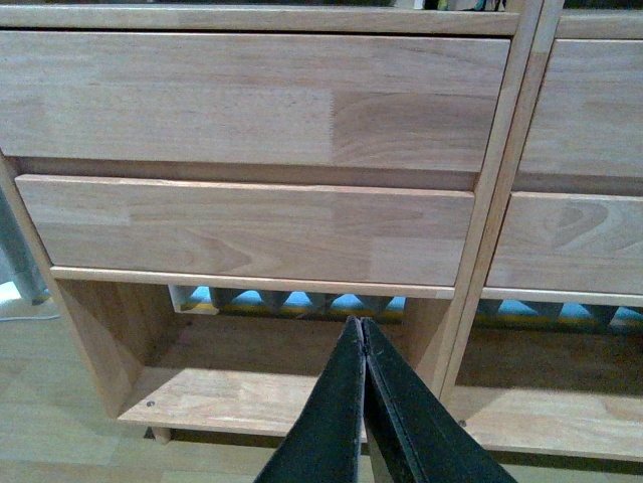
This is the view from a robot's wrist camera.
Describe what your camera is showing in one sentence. A light wooden unit with wide, flat drawer-like panels above open lower compartments stands on a pale floor, with a dark pointed gripper reaching in from the bottom of the view.
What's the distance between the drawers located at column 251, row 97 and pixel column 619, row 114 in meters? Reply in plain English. A straight line from the drawers located at column 251, row 97 to pixel column 619, row 114 would be 0.354 m long.
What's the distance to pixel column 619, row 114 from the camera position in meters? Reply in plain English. Pixel column 619, row 114 has a depth from the camera of 0.380 m.
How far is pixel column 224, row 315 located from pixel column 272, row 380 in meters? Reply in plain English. In the real scene, pixel column 224, row 315 and pixel column 272, row 380 are separated by 0.260 m, point to point.
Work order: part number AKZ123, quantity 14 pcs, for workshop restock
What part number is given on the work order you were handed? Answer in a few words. AKZ123
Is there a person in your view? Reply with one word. No
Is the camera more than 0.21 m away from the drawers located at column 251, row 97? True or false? true
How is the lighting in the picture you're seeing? Somewhat dim, but clear enough
